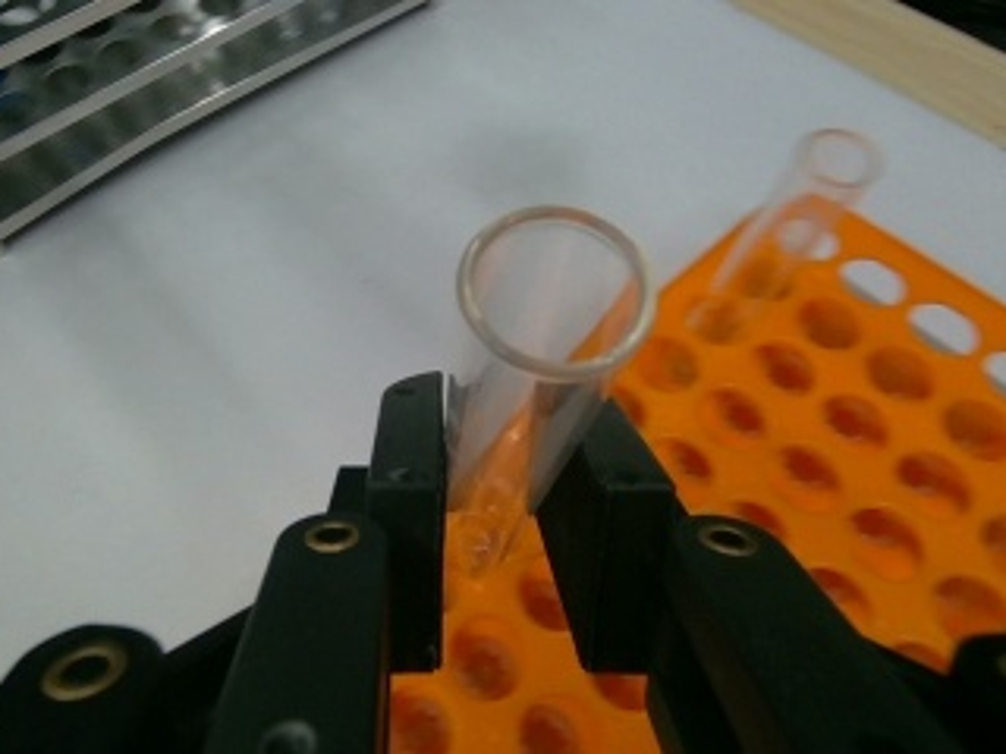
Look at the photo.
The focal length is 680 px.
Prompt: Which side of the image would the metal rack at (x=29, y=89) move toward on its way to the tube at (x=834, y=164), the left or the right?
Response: right

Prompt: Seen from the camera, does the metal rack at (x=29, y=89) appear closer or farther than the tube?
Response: farther

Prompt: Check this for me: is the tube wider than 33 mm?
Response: No

